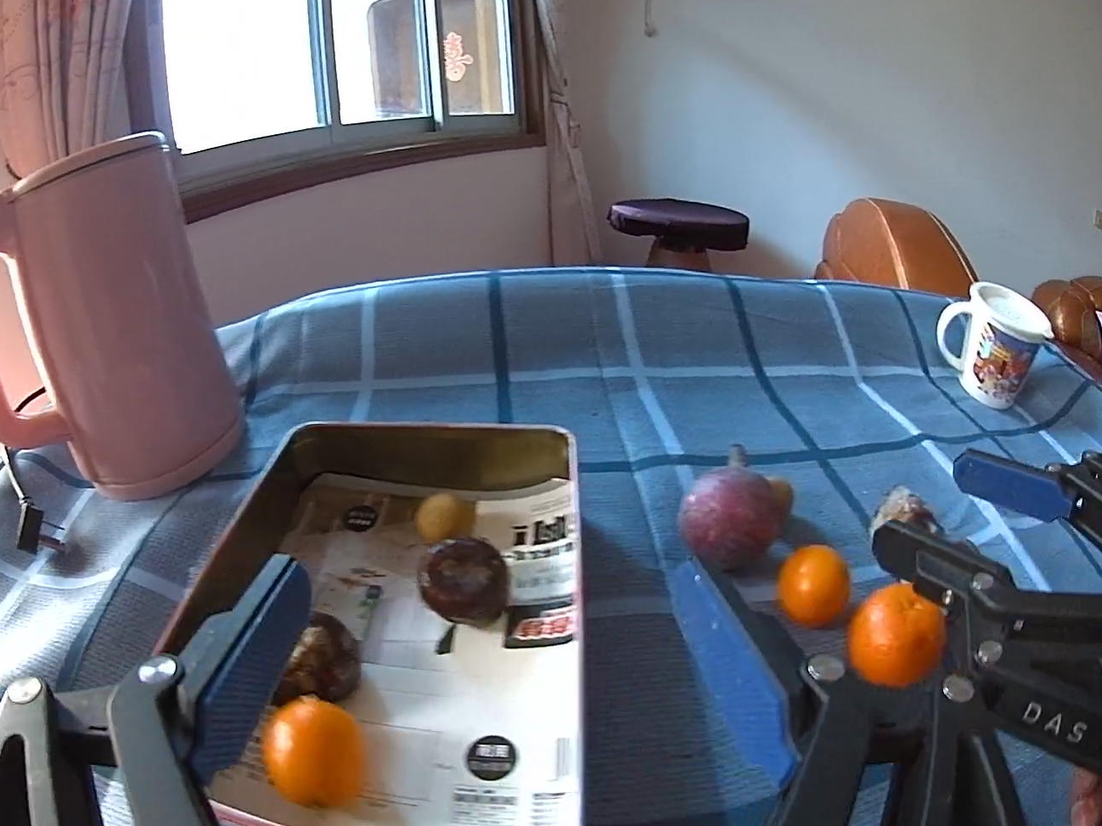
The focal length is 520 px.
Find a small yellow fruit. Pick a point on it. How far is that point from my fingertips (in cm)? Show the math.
Where the fingertips would meet: pixel (488, 557), depth ≈ 13.1 cm
Small yellow fruit: pixel (445, 516), depth ≈ 23.9 cm
Forward = object depth - fingertip depth = 23.9 - 13.1 = 10.8 cm
Right of the fingertips ≈ -2.0 cm
Down from the fingertips ≈ 0.9 cm
Straight-line distance = sqrt(forward^2 + right^2 + down^2) = sqrt(10.8^2 + (-2.0)^2 + 0.9^2) = 11.0 cm
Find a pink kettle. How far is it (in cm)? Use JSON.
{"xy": [98, 325], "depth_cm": 24.3}
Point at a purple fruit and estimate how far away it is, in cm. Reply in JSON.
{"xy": [727, 518], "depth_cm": 20.2}
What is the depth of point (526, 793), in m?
0.145
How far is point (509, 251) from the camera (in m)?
2.091
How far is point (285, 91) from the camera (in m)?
1.102
